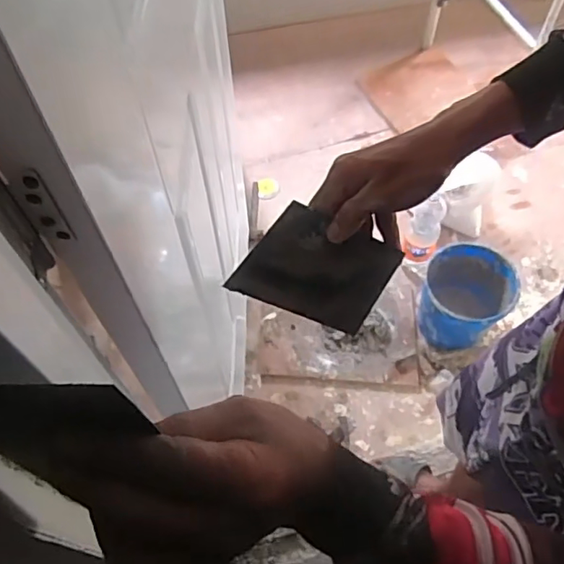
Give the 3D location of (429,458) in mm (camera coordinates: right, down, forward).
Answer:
(339, 408, 1263)

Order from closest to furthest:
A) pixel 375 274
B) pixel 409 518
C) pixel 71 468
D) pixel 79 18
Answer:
1. pixel 71 468
2. pixel 409 518
3. pixel 375 274
4. pixel 79 18

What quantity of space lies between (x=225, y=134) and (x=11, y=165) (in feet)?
5.931

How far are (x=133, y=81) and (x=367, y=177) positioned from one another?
1656mm

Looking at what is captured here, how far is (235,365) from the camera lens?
66.07 inches

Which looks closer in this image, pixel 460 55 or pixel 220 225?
pixel 220 225

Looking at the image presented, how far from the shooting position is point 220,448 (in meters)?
0.246

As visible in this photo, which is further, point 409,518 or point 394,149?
point 394,149

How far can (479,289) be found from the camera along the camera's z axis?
1.899 meters

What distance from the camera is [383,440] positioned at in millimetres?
1575

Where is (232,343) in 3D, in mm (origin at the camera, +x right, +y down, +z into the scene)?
(-158, 193, 1690)

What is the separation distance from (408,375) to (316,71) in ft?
4.798

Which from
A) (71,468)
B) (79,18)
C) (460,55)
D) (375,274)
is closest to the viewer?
(71,468)

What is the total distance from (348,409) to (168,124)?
116.9 cm

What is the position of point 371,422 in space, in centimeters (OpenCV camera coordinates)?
(26.2, 41.6, 160.4)

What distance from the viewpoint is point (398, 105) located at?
91.31 inches

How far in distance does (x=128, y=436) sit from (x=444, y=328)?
4.811ft

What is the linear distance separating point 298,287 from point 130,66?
159.1cm

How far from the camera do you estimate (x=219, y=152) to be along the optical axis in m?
2.029

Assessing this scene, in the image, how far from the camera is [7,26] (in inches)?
60.49

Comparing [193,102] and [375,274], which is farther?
[193,102]

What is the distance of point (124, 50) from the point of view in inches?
69.19

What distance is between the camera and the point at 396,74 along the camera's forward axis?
237.7 cm
